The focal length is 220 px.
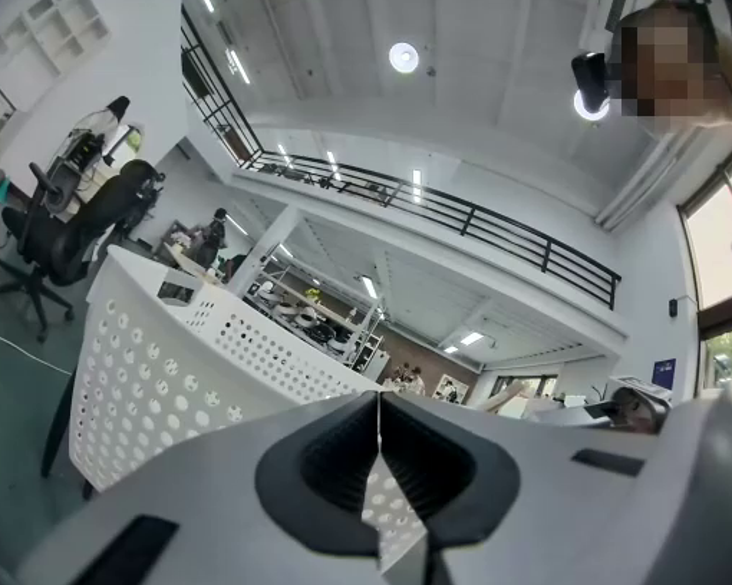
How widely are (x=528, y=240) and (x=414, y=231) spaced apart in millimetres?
1780

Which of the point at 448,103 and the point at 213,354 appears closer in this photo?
the point at 213,354

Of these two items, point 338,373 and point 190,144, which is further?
point 190,144

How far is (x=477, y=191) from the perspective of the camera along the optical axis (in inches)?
139.88

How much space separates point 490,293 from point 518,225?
1.27m

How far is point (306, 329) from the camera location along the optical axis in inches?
112.37

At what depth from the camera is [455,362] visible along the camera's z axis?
598.6 cm

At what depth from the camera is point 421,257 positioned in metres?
2.85

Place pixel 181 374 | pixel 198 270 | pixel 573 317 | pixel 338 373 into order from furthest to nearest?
pixel 573 317 > pixel 198 270 > pixel 338 373 > pixel 181 374

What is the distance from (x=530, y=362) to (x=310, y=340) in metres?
4.71

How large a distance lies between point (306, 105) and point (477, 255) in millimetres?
5669

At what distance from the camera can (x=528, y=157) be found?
3.24m

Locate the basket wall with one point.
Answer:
(152, 367)

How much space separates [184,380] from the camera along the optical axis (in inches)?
3.92

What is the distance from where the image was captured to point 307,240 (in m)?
4.89

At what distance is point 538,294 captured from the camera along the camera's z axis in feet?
7.66

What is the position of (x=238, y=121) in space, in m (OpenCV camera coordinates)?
(-2.976, -3.968, 3.845)

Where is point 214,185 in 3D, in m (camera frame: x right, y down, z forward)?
(-3.743, -2.618, 4.425)
